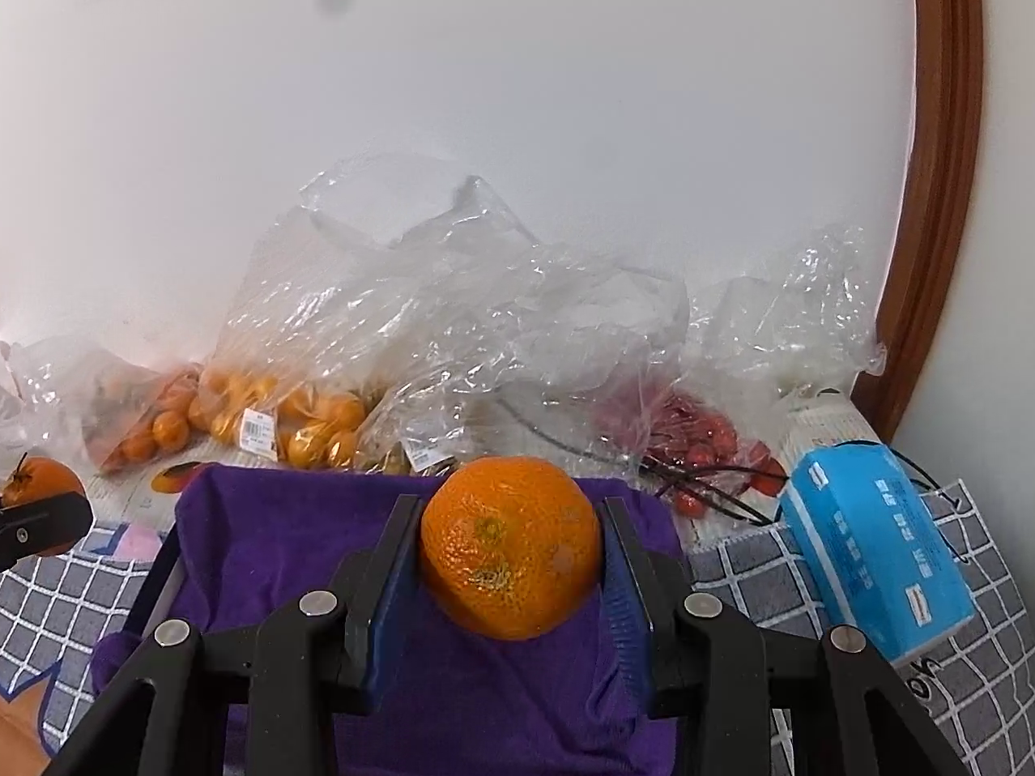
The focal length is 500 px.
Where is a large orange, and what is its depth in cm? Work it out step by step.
Pixel: (508, 531)
Edge pixels: (421, 548), (600, 548)
Apparent size = 600 − 421 = 179 px
Physical size ≈ 3.8 cm
Distance from the camera = focal length × physical size / apparent size = 500 × 3.8 / 179 = 10.6 cm
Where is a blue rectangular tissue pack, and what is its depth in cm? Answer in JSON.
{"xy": [886, 572], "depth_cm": 21.2}
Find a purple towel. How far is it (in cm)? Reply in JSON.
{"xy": [530, 729], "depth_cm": 22.1}
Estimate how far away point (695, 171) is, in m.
0.38
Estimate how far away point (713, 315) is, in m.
0.42
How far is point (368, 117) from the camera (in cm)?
35.1
